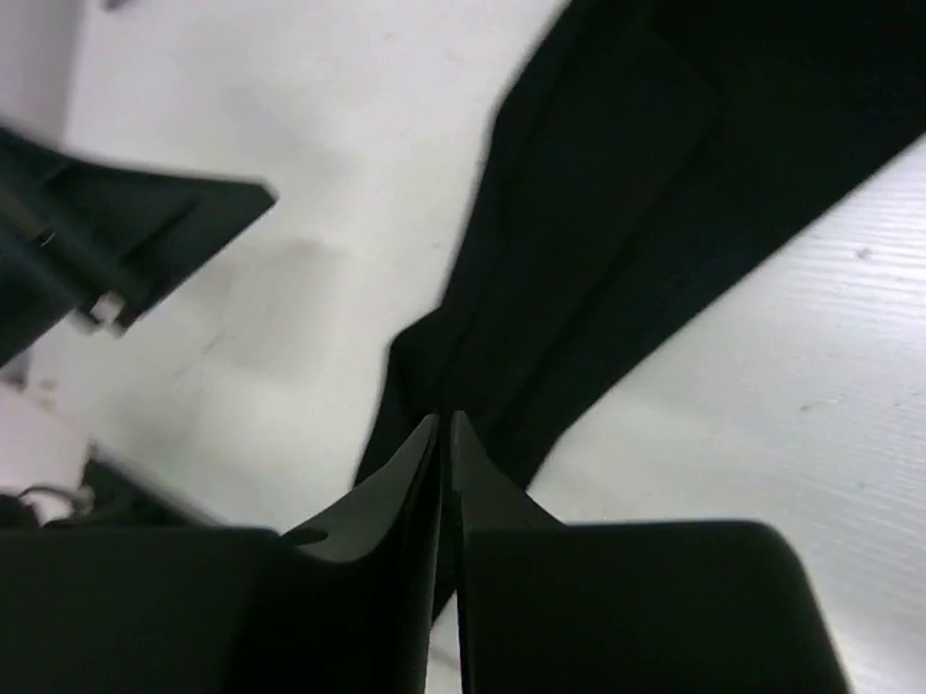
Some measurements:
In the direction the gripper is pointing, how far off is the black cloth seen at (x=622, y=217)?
13.0 cm.
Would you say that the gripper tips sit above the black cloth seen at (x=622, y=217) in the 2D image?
No.
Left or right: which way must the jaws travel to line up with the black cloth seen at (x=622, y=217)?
Right.
